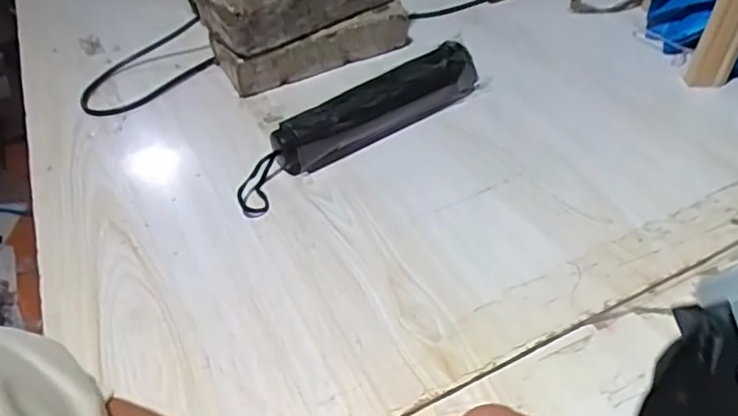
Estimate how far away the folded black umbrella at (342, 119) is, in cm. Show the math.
Endpoints: (236, 192), (472, 56)
Physical size: about 27.7 cm
Size in the image = sqrt((472 - 236)^2 + (192 - 56)^2) = 272 px
Focal length: about 570 px
Distance = focal length * physical size / size in the image = 570 * 27.7 / 272 = 58.0 cm
